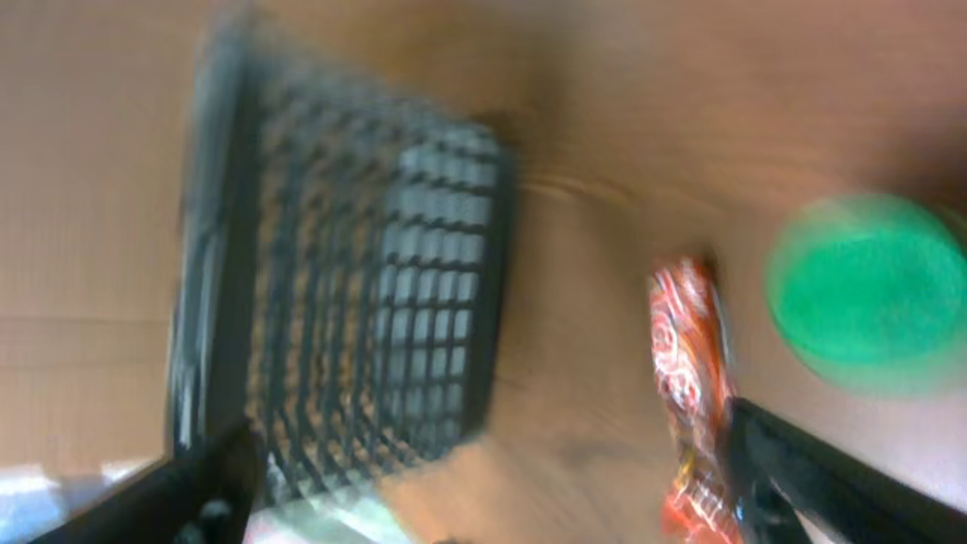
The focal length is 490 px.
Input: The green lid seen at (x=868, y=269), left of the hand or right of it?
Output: From what I can see, right.
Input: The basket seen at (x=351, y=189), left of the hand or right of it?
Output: From what I can see, left.
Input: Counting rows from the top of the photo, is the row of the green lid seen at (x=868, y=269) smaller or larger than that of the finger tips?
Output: The row number is smaller for the green lid seen at (x=868, y=269).
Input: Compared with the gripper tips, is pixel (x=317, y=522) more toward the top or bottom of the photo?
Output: Pixel (x=317, y=522) is closer to the bottom edge than the gripper tips.
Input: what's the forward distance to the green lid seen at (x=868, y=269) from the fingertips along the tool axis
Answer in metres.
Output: Roughly 0.091 m ahead of the tips.
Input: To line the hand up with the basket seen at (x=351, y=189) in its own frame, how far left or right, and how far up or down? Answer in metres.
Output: You'd move 0.100 m to the left and 0.029 m down.
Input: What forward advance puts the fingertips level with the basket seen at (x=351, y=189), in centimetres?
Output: Roughly 29.5 cm.
